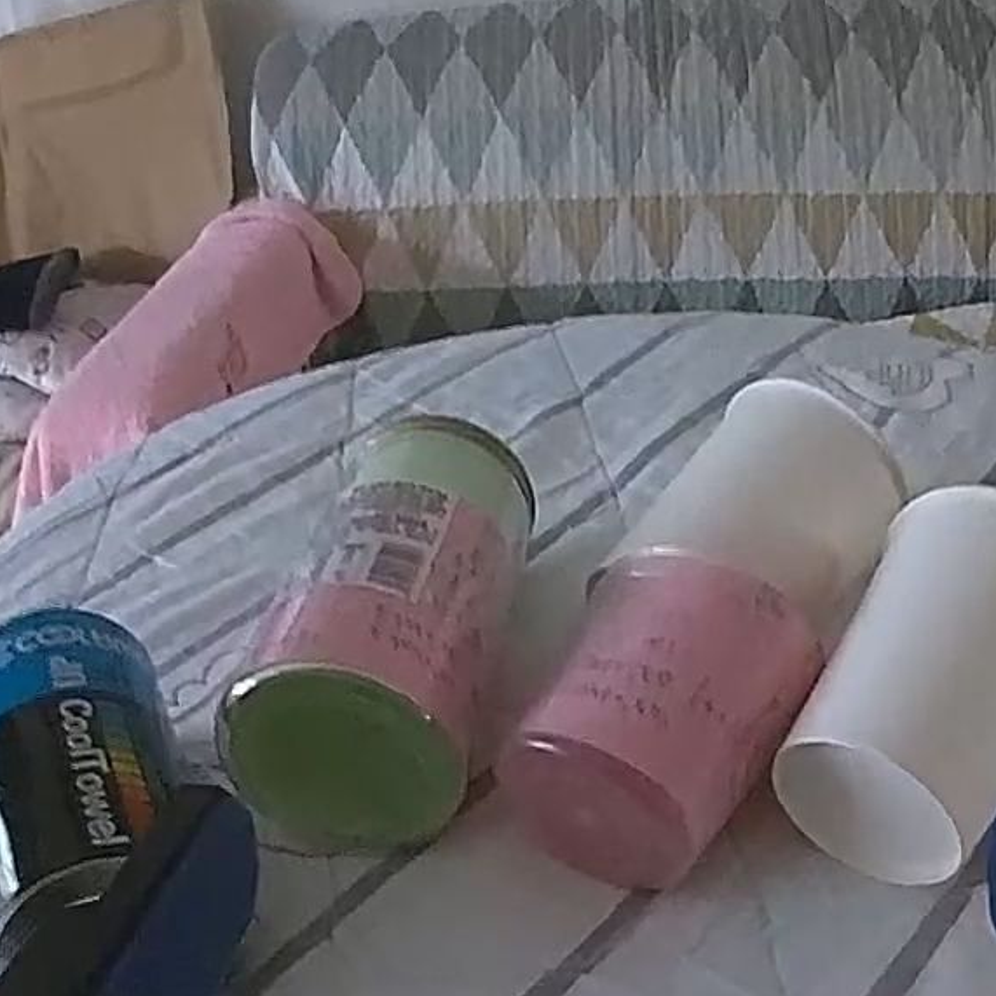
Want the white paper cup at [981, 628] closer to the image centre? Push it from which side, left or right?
right
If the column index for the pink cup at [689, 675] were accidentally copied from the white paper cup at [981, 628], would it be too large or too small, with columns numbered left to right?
too large
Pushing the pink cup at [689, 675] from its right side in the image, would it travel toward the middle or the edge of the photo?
the middle
